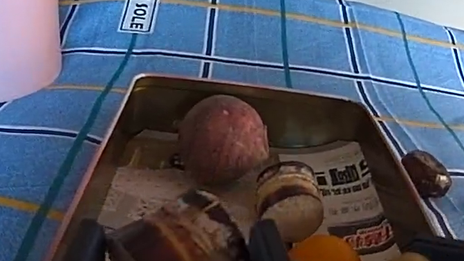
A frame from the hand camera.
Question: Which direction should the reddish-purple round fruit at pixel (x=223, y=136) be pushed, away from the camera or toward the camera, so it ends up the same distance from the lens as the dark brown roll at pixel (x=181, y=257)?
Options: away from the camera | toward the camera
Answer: toward the camera

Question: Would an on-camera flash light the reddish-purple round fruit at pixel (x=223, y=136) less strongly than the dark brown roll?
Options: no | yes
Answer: yes

